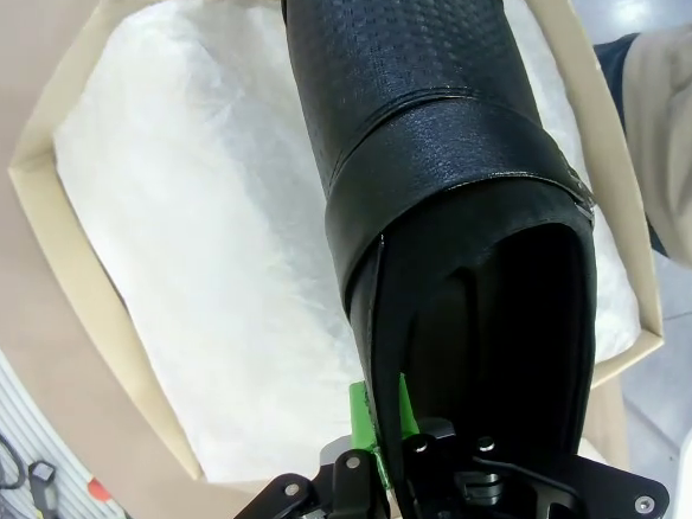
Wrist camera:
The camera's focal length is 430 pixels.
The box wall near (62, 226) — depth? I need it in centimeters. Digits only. 32.4
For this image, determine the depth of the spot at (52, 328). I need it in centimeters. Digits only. 37.0
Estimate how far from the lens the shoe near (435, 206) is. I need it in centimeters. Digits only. 9.4
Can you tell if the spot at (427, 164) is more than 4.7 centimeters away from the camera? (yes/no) Yes.
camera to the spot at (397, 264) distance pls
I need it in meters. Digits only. 0.095
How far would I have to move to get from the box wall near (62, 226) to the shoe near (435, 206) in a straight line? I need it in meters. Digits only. 0.358
